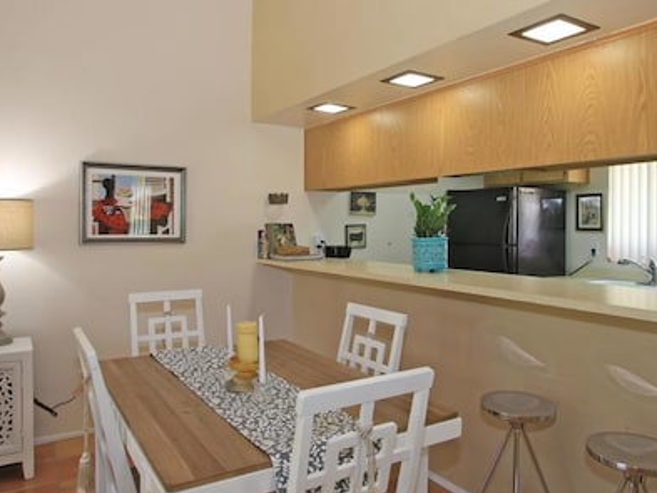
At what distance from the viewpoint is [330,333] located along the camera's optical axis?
145 inches

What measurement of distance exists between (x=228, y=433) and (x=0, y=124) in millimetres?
2508

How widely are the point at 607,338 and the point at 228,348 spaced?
5.47 ft

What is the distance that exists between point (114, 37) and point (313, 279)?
2.09m

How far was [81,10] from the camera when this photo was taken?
10.7ft

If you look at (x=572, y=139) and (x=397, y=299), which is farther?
(x=397, y=299)

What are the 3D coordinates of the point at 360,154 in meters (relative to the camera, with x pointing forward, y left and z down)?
(3.56, -0.21, -0.62)

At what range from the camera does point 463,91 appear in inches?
109

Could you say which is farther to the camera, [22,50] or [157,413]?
[22,50]

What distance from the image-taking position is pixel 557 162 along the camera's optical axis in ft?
7.62

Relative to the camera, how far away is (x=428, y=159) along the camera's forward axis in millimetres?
3017

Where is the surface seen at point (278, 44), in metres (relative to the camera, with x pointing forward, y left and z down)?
(3.51, 0.34, -1.35)

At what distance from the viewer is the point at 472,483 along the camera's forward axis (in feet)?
8.71

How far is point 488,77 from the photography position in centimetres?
262

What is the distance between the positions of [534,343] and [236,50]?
2.80 m

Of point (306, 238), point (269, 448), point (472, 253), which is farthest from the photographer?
point (472, 253)

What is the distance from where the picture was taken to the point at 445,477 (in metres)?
2.82

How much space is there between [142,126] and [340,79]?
1434 millimetres

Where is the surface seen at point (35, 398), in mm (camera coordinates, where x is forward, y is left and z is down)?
(3261, 1768, 915)

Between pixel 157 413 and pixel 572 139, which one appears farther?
pixel 572 139

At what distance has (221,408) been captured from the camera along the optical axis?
181 centimetres

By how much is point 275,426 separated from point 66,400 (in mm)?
2272

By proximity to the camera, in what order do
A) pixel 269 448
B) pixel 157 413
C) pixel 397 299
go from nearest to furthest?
pixel 269 448 → pixel 157 413 → pixel 397 299
